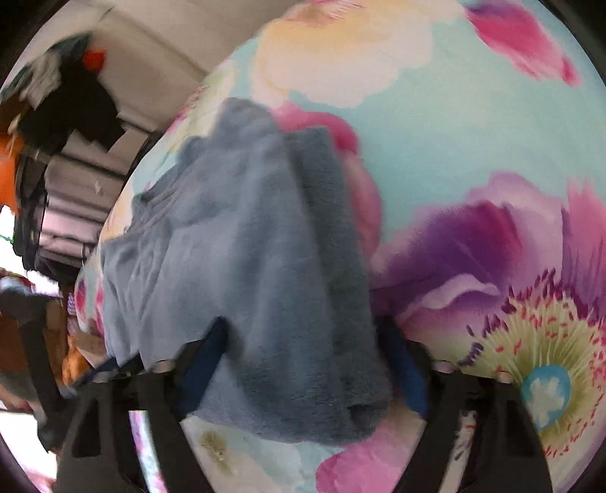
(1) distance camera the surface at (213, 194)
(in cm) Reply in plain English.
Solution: Depth: 13.9 centimeters.
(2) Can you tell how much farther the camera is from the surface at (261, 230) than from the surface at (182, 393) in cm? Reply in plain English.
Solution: That's about 3.0 centimeters.
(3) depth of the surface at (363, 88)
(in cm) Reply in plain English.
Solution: The depth is 12.2 centimeters.
